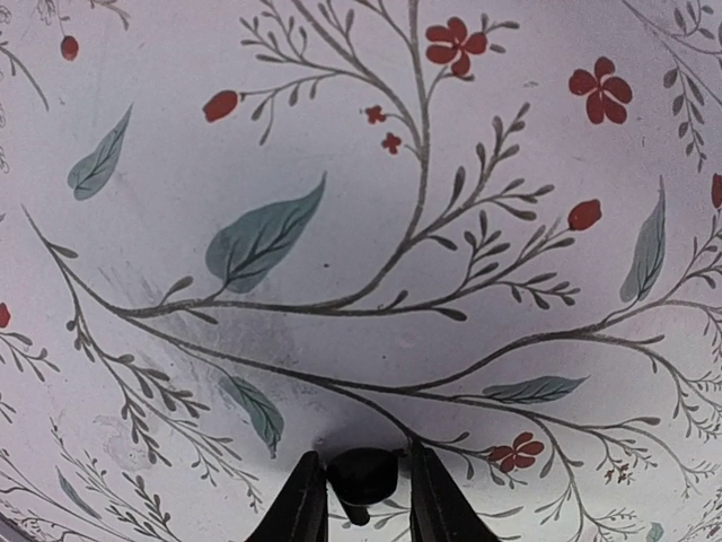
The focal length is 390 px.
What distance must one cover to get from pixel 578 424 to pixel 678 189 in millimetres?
70

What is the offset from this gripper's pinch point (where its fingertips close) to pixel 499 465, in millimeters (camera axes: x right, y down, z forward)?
(37, 4, 1)

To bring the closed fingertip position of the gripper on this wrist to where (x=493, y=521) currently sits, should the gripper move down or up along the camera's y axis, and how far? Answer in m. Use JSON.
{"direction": "down", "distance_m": 0.030}

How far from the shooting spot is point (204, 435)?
9.3cm

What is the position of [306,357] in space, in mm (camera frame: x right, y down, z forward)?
(-13, 20, 86)

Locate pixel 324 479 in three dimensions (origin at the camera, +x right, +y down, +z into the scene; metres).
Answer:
(-0.010, 0.055, 0.090)

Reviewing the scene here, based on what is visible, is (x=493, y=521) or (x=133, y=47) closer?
(x=133, y=47)

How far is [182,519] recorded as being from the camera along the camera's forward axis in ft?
0.341

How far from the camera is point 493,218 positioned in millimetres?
77

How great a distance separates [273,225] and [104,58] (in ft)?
0.197

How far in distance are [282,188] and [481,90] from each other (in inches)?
1.79

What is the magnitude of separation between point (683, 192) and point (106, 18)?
151 mm

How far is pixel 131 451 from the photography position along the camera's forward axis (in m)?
0.096

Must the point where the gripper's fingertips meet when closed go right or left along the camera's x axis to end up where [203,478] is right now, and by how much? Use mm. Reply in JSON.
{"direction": "left", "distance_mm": 49}

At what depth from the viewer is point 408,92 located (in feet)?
0.233

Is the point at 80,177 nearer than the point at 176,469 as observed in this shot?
Yes

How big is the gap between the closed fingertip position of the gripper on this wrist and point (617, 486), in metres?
0.092

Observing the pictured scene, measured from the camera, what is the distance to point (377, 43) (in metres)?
0.068

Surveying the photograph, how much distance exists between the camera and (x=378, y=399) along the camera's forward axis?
0.291ft

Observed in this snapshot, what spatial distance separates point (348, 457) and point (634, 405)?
3.37 inches

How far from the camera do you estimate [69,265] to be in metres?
0.081

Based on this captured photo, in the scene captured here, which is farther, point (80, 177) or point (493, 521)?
point (493, 521)

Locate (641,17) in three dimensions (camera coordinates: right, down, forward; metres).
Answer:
(0.069, -0.062, 0.063)

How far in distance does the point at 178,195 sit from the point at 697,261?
5.29 inches

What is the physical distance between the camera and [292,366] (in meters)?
0.086
